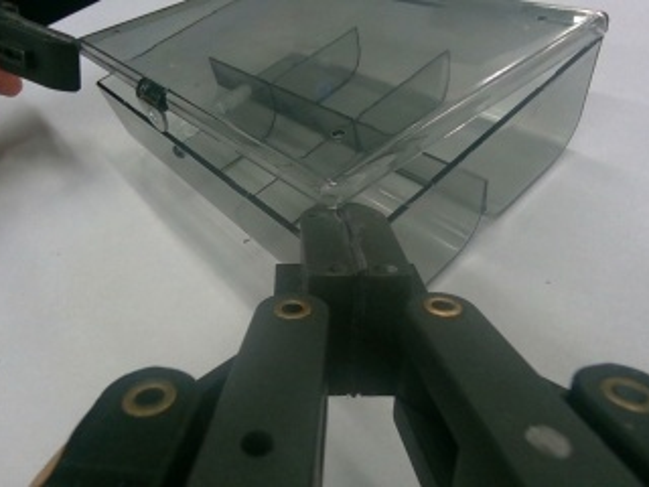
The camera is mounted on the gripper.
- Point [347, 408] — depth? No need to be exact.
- ~5 inches.
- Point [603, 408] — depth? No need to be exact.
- ~2 inches.
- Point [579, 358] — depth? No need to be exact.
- ~5 inches.
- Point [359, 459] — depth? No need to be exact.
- ~5 inches.
